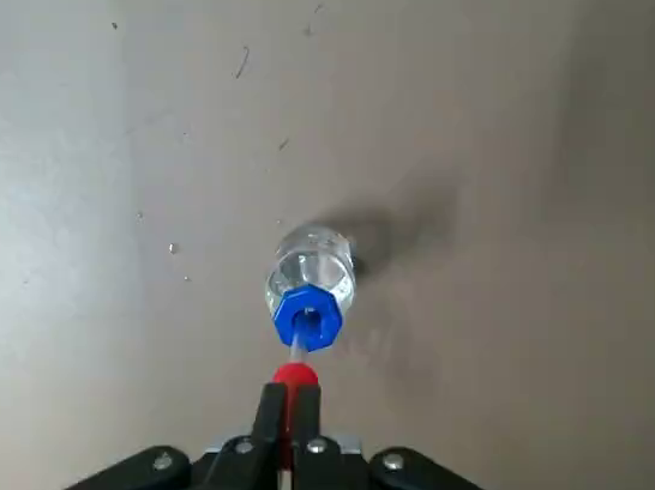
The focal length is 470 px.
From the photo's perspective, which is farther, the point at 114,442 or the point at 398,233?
the point at 114,442

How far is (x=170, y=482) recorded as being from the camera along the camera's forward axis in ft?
0.322

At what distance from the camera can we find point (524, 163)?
328 mm

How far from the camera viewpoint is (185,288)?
1.156 feet

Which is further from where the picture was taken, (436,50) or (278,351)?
(278,351)

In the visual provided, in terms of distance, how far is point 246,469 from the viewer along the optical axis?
0.328 feet

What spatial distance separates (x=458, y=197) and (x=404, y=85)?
0.087m

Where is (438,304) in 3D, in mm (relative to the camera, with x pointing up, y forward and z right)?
(-46, 360, 85)

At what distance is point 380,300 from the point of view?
0.357 m

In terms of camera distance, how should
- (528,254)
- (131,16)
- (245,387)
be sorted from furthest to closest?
1. (245,387)
2. (528,254)
3. (131,16)

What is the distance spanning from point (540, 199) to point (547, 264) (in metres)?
0.051

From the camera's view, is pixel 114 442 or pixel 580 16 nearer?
pixel 580 16

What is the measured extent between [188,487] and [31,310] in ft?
1.062

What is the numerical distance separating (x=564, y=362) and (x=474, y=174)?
0.176 metres

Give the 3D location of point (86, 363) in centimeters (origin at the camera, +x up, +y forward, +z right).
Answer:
(-9.6, 37.1, -19.5)

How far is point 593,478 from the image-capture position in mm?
412

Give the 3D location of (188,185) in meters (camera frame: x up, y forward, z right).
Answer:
(0.043, 0.329, -0.099)

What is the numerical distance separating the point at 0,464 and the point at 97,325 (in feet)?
0.561

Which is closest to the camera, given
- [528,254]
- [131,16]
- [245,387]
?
[131,16]

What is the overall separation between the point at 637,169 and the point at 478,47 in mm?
146

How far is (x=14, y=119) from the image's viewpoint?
0.313m

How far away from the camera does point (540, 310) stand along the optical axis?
362mm

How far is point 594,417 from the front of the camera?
1.288ft
